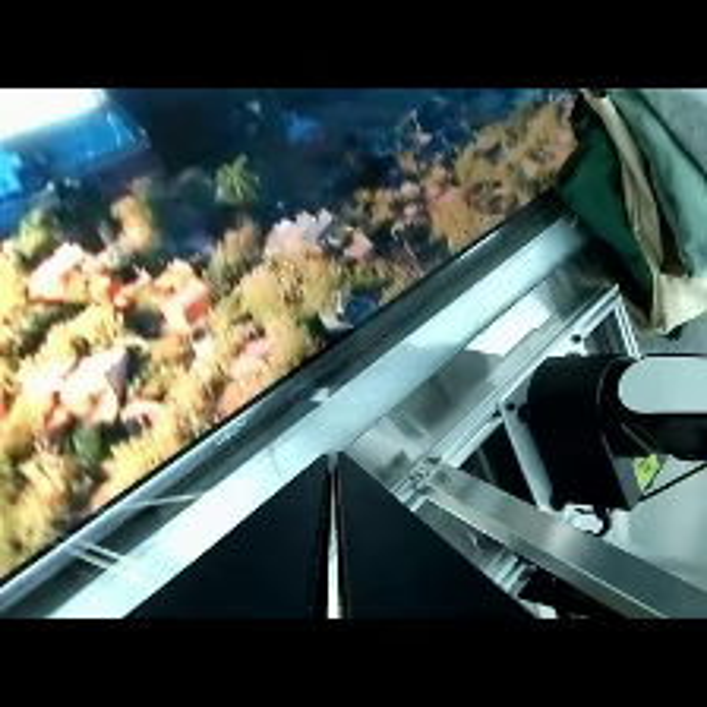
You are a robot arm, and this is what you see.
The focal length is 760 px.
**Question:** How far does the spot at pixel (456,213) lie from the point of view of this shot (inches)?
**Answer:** 27.2 in

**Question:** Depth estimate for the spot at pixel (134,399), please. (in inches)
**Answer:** 18.9 in

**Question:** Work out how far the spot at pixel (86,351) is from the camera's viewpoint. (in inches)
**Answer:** 18.1 in

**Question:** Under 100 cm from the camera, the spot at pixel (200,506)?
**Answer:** Yes

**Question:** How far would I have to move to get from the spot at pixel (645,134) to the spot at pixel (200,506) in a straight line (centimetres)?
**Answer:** 57.5 cm

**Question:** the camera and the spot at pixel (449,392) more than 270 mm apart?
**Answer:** Yes

